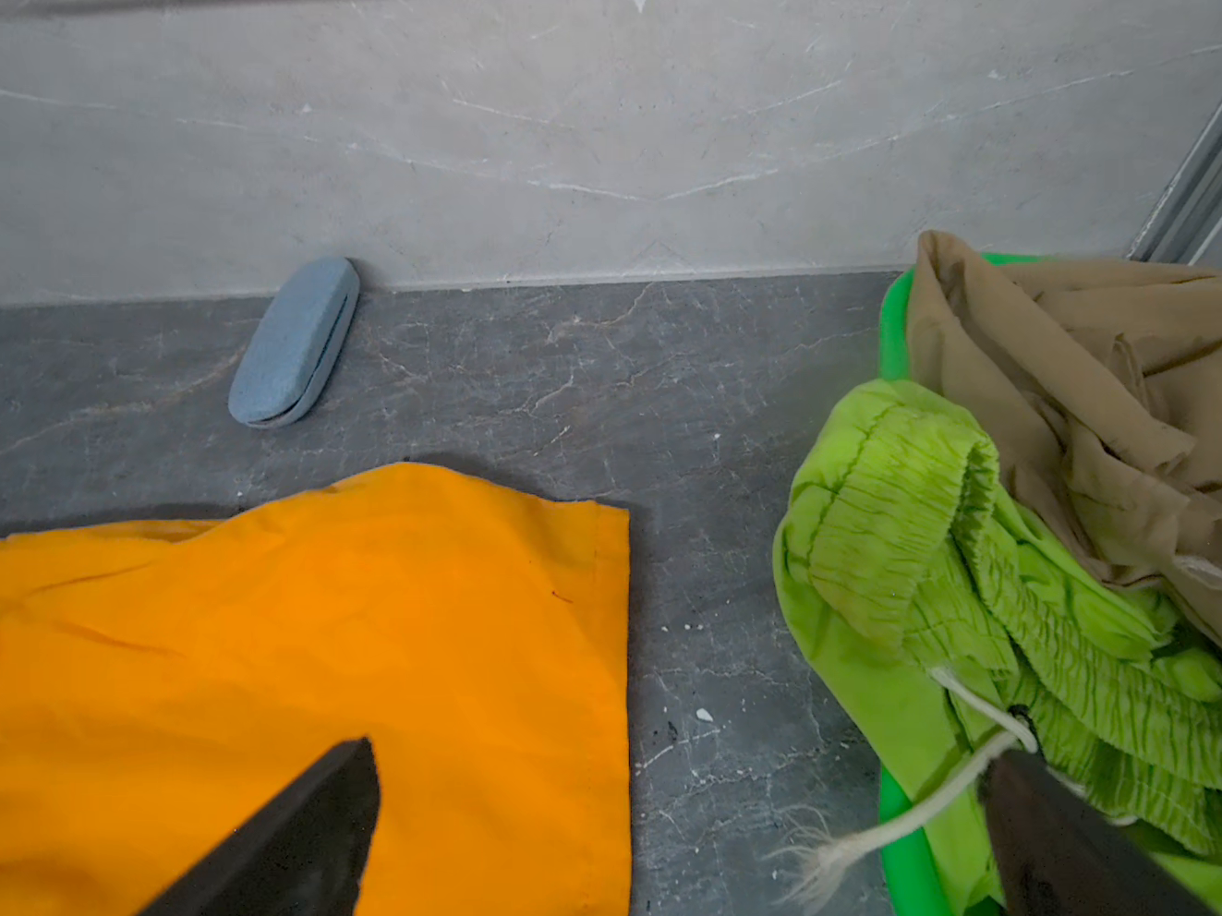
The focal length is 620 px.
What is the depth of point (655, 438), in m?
0.449
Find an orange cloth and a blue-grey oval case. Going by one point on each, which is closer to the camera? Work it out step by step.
Orange cloth: pixel (94, 686), depth ≈ 35.4 cm
Blue-grey oval case: pixel (297, 340), depth ≈ 47.1 cm
Compare the depths: 35.4 < 47.1
Answer: orange cloth
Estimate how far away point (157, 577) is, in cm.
37.6
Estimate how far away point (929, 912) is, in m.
0.210
